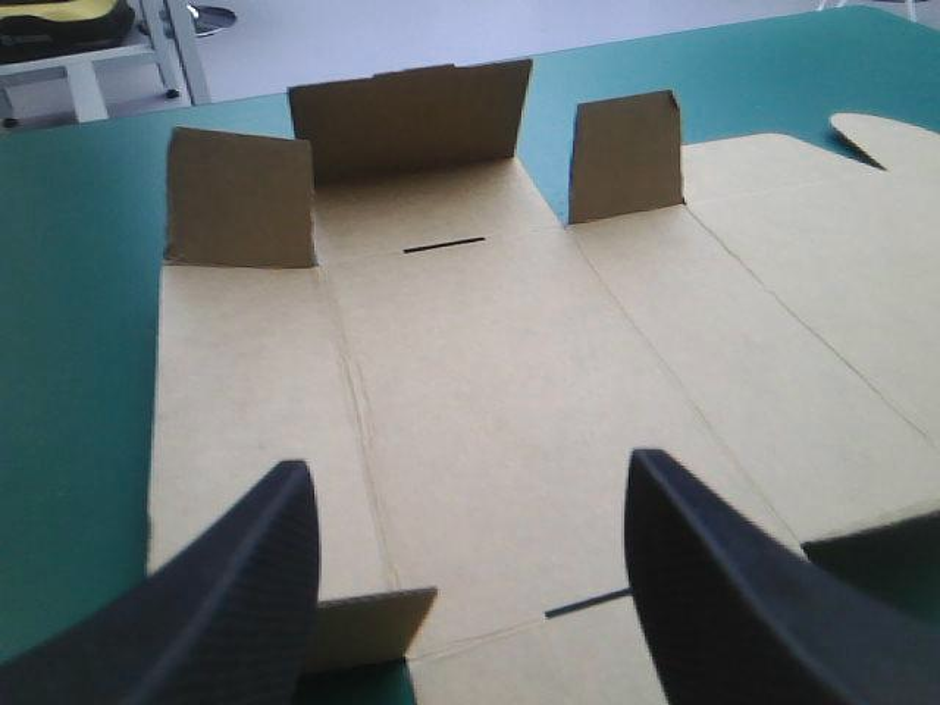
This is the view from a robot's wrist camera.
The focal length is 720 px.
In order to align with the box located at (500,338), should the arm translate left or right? right
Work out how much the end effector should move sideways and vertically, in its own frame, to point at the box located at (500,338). right 2.3 centimeters, then down 9.4 centimeters
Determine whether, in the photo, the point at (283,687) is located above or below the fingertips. below
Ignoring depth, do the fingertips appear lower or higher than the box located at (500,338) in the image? lower
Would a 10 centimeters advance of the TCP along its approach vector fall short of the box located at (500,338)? yes
